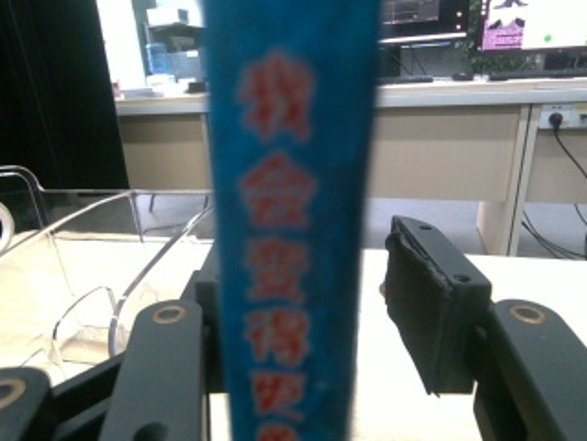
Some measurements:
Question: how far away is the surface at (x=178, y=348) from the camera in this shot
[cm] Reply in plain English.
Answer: In camera coordinates, the surface at (x=178, y=348) has a depth of 6.2 cm.

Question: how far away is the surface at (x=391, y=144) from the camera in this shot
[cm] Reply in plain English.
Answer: In camera coordinates, the surface at (x=391, y=144) has a depth of 142.9 cm.

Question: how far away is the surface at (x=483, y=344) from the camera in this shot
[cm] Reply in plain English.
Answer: In camera coordinates, the surface at (x=483, y=344) has a depth of 7.3 cm.

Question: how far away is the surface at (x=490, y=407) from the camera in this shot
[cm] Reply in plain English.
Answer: In camera coordinates, the surface at (x=490, y=407) has a depth of 7.1 cm.

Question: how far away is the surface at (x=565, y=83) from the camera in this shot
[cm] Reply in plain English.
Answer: In camera coordinates, the surface at (x=565, y=83) has a depth of 125.1 cm.

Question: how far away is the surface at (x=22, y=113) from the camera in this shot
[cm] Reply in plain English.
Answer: In camera coordinates, the surface at (x=22, y=113) has a depth of 126.7 cm.

